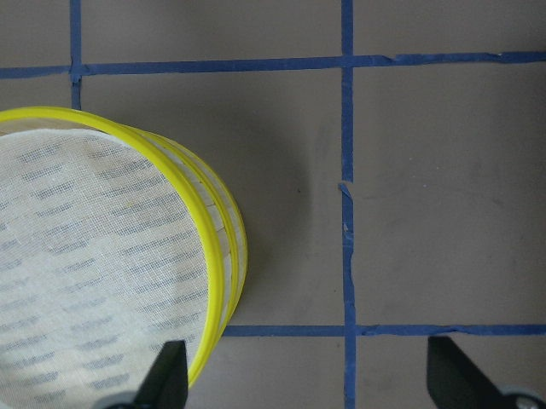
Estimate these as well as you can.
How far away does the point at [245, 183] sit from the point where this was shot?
about 14.0 in
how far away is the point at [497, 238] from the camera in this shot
about 13.7 in
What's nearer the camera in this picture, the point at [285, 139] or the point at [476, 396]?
the point at [476, 396]
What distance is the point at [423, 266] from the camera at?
about 13.8 in
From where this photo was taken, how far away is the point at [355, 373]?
about 14.2 in
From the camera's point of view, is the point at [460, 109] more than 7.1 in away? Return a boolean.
true
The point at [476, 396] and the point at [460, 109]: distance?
about 11.3 in
